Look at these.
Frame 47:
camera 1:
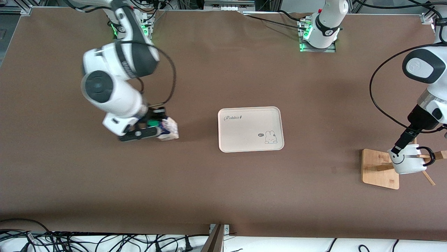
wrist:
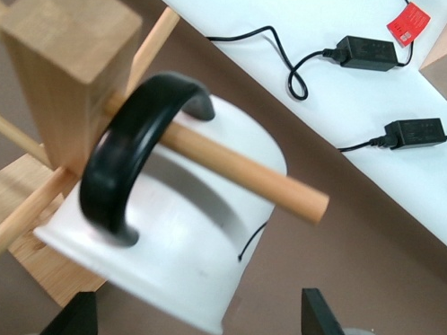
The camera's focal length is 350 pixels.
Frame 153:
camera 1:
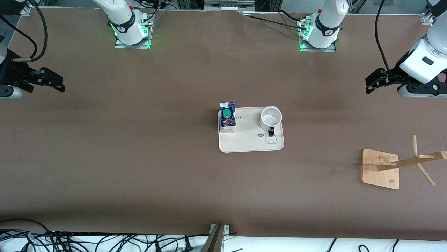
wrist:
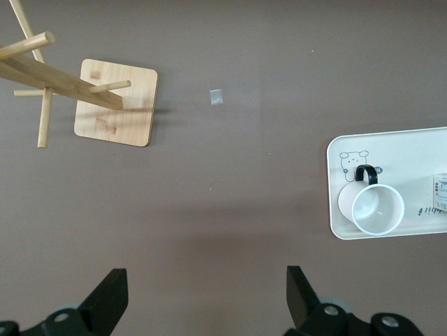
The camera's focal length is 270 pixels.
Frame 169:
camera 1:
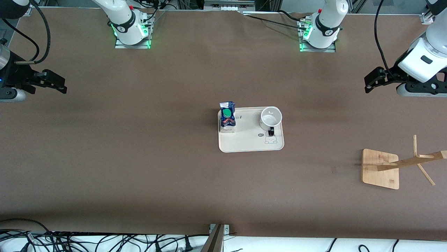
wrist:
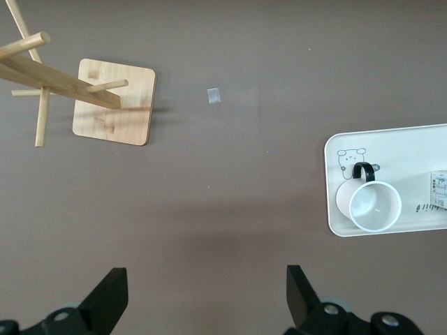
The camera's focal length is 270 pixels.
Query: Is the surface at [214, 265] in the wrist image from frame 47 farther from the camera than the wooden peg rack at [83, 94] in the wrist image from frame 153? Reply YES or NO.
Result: NO.
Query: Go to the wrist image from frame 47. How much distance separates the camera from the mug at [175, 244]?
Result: 12.7 centimeters.
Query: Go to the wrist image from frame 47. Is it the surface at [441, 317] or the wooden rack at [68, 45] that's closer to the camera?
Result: The wooden rack at [68, 45].
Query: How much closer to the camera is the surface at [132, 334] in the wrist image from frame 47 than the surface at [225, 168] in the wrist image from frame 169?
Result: 20.3 centimeters.
